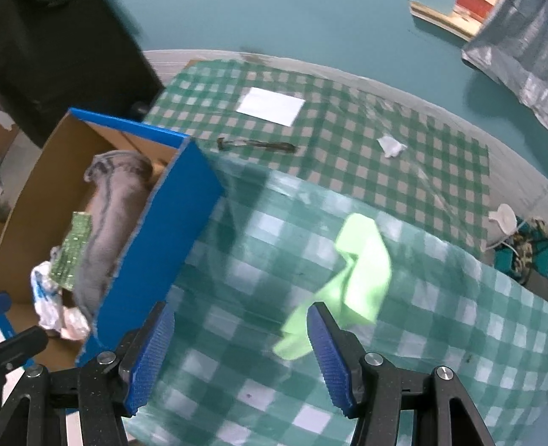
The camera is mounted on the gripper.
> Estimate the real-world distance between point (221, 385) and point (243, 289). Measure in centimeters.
About 11.3cm.
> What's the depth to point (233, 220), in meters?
I'd say 0.300m.
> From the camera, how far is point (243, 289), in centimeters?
Looks like 27.6cm.
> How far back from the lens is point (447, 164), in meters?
0.661m or so.
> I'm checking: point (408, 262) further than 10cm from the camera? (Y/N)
Y
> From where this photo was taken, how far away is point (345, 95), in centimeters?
Somewhere near 73.0cm.
